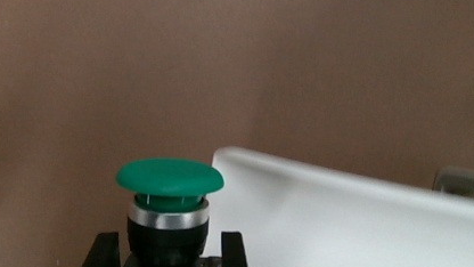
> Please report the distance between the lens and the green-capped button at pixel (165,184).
5.8 inches
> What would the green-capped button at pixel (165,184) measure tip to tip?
1.4 inches
